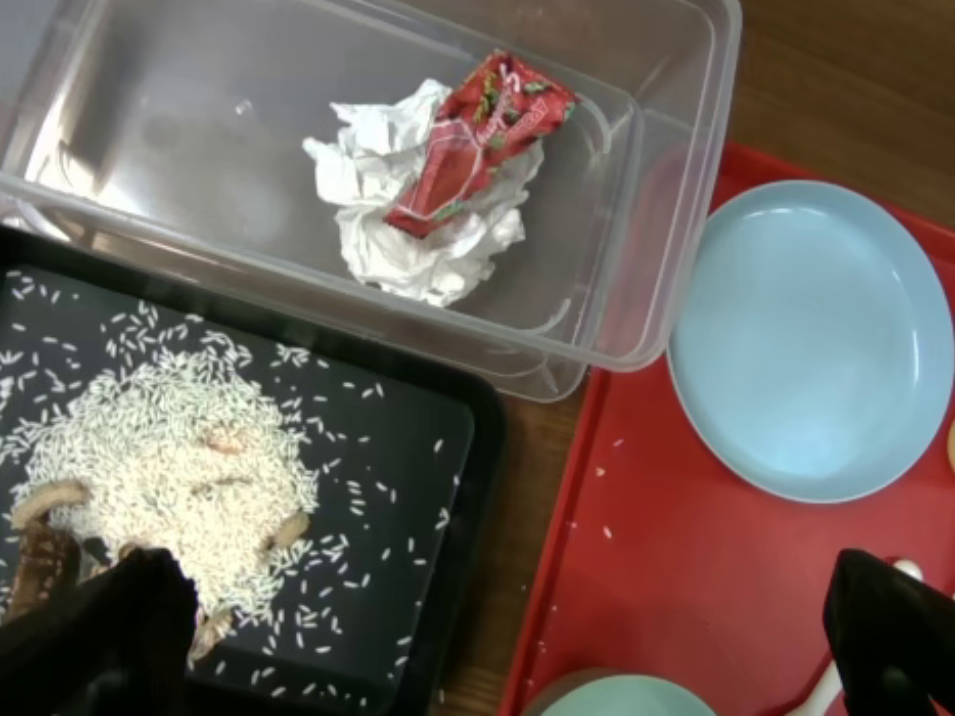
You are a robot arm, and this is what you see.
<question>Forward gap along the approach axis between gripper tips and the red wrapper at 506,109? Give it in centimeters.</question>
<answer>29 cm</answer>
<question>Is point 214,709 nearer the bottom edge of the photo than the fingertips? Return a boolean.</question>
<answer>true</answer>
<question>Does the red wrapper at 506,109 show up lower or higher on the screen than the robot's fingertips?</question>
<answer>higher</answer>
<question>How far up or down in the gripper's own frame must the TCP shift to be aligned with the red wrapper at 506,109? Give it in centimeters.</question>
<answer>up 3 cm</answer>
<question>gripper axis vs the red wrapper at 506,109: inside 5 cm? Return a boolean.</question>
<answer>true</answer>
